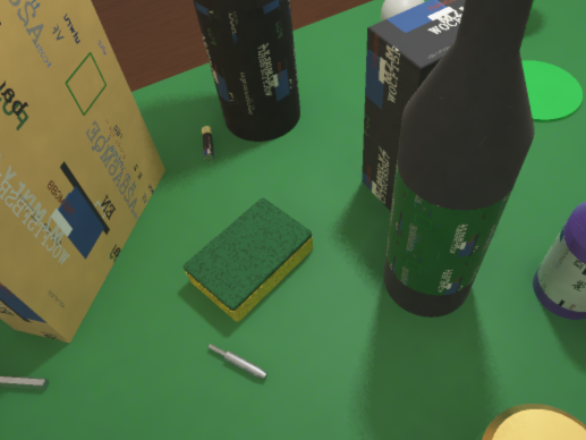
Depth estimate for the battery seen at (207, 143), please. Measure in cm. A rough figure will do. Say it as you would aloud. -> fifty-five centimetres
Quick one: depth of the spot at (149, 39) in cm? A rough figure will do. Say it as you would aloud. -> one hundred eighty-two centimetres
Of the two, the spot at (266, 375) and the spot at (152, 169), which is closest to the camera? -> the spot at (266, 375)
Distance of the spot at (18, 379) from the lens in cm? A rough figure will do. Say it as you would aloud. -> forty-one centimetres
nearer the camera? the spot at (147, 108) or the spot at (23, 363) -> the spot at (23, 363)
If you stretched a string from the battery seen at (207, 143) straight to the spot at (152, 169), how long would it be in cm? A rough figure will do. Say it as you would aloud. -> seven centimetres
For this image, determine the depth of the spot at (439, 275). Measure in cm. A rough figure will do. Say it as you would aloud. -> thirty-six centimetres
